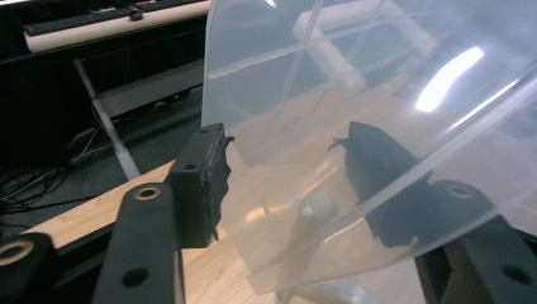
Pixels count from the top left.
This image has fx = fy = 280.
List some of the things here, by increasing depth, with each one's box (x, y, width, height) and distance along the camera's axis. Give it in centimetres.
1. black keyboard: [23, 9, 109, 28]; 104.3 cm
2. black desk: [0, 15, 206, 151]; 148.9 cm

